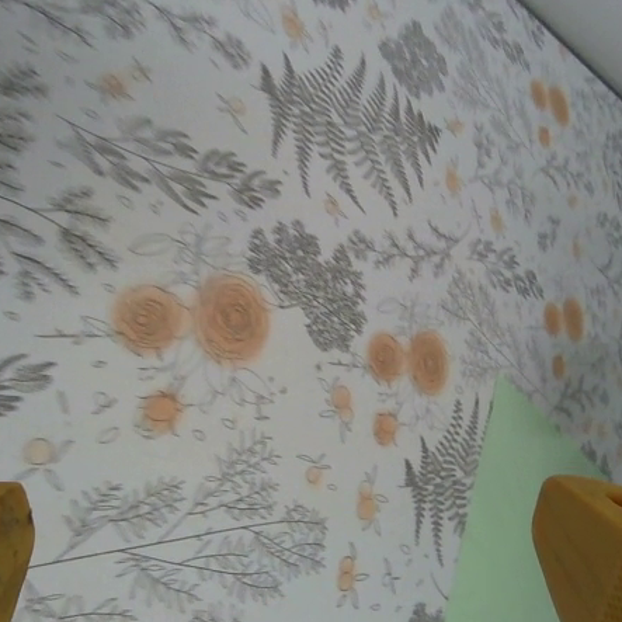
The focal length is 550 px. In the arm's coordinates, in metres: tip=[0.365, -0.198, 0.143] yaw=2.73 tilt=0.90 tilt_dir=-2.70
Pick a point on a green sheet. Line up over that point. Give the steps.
Green sheet: pixel (499, 598)
Going straight down, the gripper lands at: (43, 457)
Offset right in the image ≈ 0.296 m
Offset up in the image ≈ -0.111 m
Image right, in the arm's axes = (cos(yaw), sin(yaw)) = (cos(2.73), sin(2.73)) = (-0.916, 0.400)
Image up, in the arm's axes = (-sin(yaw), cos(yaw)) = (-0.400, -0.916)
Move = offset right × image right + offset up × image up = 0.296 × (-0.916, 0.400) + (-0.111) × (-0.400, -0.916) = (-0.227, 0.220) m
New position = tip + move = (0.365, -0.198) + (-0.227, 0.220) = (0.138, 0.022) m
Length of the move = √((-0.227)² + 0.220²) = 0.316 m
Lined up already (within 0.02 m)? 0.316 ≥ 0.02, so no
